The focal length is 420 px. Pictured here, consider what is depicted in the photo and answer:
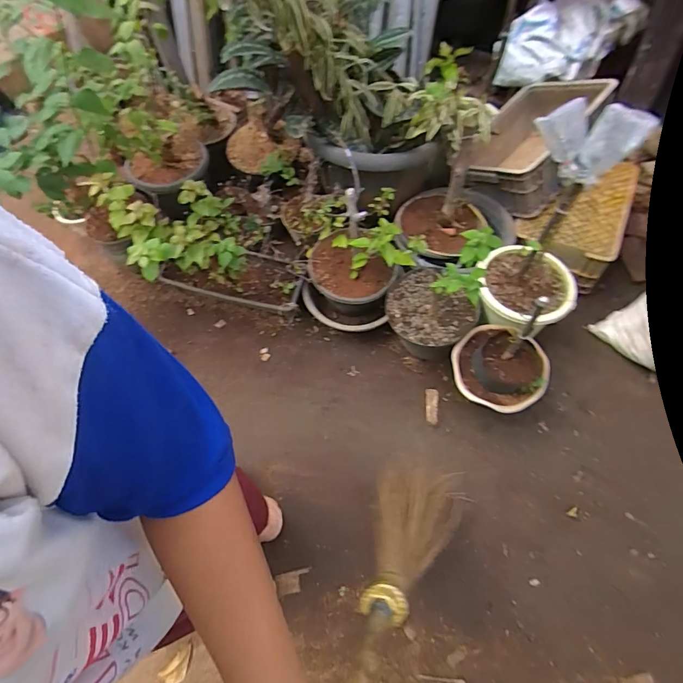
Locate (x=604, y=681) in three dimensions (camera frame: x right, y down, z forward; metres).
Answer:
(0.640, 0.826, 1.019)

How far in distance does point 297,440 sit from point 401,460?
327 mm

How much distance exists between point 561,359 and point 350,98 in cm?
105.2

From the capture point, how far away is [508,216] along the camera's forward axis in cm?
137.1

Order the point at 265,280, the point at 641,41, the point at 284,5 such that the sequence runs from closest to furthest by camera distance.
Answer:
the point at 284,5 → the point at 265,280 → the point at 641,41

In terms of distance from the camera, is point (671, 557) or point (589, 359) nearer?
point (671, 557)

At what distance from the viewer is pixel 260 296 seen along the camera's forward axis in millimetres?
1405

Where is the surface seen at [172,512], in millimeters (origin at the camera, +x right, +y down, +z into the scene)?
(-118, 119, 292)

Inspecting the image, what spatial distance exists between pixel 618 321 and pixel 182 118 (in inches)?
68.86

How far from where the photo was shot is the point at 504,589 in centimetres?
111.1

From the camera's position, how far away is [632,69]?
1529 mm

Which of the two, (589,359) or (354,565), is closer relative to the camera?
(354,565)

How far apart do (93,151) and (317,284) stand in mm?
774

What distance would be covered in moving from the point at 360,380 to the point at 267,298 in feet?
1.354

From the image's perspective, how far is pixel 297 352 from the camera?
1.423 m

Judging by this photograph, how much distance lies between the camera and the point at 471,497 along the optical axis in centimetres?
119.3

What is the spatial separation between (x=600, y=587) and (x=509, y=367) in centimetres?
62.2

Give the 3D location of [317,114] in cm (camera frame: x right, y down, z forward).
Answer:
(-7.4, -71.1, 131.2)

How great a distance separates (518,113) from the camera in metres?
1.498

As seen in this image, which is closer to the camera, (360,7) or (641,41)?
(360,7)

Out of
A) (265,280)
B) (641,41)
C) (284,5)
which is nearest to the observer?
(284,5)

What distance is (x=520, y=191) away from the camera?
1.331 metres

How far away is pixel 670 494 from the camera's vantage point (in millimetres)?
1145
